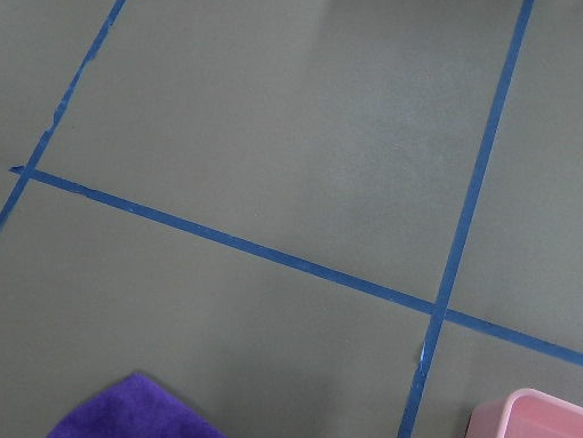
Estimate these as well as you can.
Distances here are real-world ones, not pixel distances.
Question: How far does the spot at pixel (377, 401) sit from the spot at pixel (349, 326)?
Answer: That's roughly 0.063 m.

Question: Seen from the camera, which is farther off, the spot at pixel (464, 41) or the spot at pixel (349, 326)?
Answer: That's the spot at pixel (464, 41).

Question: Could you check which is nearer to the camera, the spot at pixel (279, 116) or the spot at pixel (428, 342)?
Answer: That's the spot at pixel (428, 342).

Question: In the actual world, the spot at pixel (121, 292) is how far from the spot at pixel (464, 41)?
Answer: That's roughly 0.403 m.

